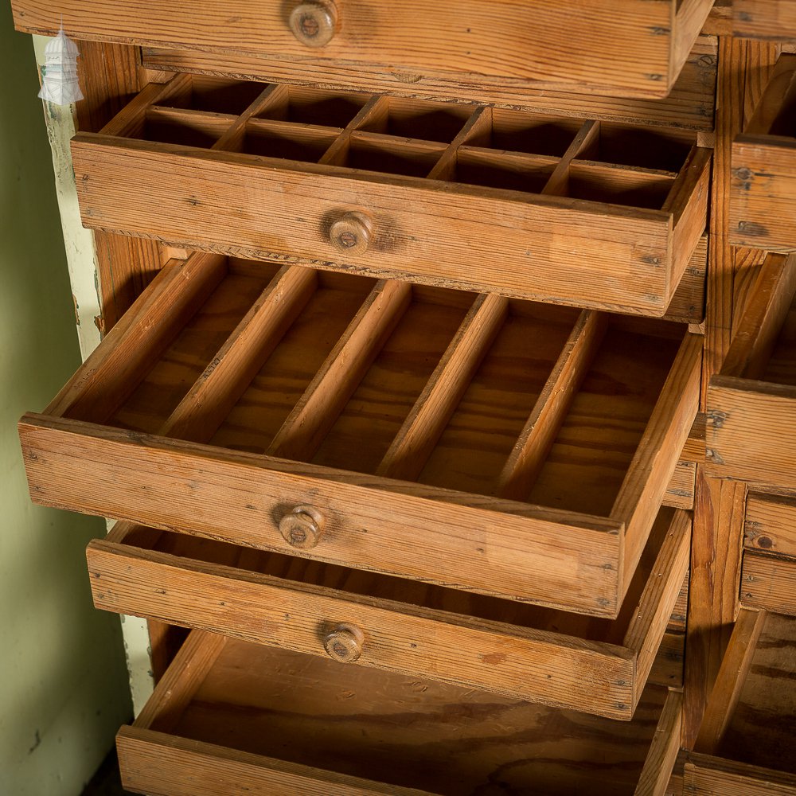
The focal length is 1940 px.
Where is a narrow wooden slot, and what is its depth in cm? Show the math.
Position in the image: (498, 399)
Edges: (449, 487), (551, 306)
Apparent span = √((551 - 449)² + (487 - 306)²) = 208 px
Actual span ≈ 16.9 cm
Depth = focal length · actual span / apparent span = 1940 · 16.9 / 208 = 157.6 cm
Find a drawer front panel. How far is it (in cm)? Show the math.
Position in the image: (407, 190)
Edges: (72, 152), (703, 224)
Apparent span = √((703 - 72)² + (224 - 152)²) = 635 px
Actual span ≈ 46.6 cm
Depth = focal length · actual span / apparent span = 1940 · 46.6 / 635 = 142.4 cm
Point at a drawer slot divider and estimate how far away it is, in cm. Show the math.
Position in the image: (552, 407)
Edges: (507, 497), (598, 313)
Apparent span = √((598 - 507)² + (497 - 313)²) = 205 px
Actual span ≈ 15.6 cm
Depth = focal length · actual span / apparent span = 1940 · 15.6 / 205 = 147.6 cm
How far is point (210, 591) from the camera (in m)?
1.53
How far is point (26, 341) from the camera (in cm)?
190.4
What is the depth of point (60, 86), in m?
1.57
